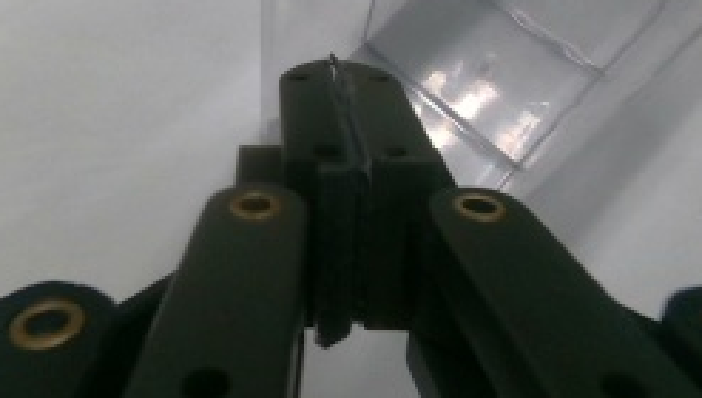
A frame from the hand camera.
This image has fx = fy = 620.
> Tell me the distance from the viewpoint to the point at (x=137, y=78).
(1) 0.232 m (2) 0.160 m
(2) 0.160 m
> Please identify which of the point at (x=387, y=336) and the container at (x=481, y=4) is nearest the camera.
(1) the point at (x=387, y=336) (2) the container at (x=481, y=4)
(1) the point at (x=387, y=336)
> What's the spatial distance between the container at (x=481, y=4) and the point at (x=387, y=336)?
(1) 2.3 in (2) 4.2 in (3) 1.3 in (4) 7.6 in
(2) 4.2 in
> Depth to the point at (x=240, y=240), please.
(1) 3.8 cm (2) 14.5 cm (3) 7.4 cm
(3) 7.4 cm
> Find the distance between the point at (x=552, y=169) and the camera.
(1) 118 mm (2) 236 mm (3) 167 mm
(3) 167 mm
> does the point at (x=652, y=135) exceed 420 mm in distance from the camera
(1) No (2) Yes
(1) No
